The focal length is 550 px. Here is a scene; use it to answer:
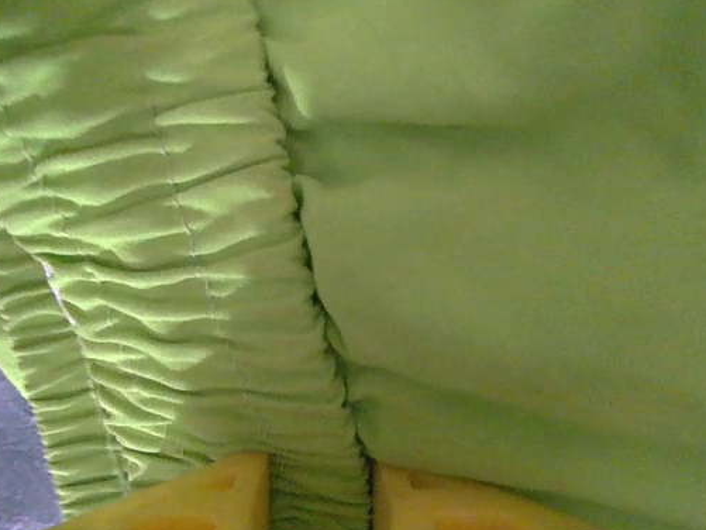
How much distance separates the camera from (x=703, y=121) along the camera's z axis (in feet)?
0.222

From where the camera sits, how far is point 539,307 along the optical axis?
0.240 feet

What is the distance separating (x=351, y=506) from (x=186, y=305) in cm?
4.0

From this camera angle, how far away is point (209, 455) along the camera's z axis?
85 mm

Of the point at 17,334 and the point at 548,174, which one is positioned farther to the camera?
the point at 17,334

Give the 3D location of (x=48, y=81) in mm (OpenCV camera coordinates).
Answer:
(-43, -26, 76)

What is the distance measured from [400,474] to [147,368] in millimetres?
42

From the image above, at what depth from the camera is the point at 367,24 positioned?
6.9 centimetres

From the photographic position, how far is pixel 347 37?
0.070 m

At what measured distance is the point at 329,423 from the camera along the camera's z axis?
0.265 ft

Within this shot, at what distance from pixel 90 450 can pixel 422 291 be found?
0.069 meters

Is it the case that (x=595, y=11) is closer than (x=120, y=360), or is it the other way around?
(x=595, y=11)

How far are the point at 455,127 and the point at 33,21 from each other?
0.060 meters

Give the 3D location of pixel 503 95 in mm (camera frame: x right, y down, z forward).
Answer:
(18, -21, 68)

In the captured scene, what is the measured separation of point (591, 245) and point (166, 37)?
0.062 m

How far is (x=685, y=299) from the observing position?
7.2 cm

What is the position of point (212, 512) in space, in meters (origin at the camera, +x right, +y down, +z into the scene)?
(-0.018, 0.032, 0.069)

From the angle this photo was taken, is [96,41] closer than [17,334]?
Yes

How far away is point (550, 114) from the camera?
0.069 meters

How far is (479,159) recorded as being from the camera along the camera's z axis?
0.072 metres

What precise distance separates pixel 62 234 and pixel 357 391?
50 mm
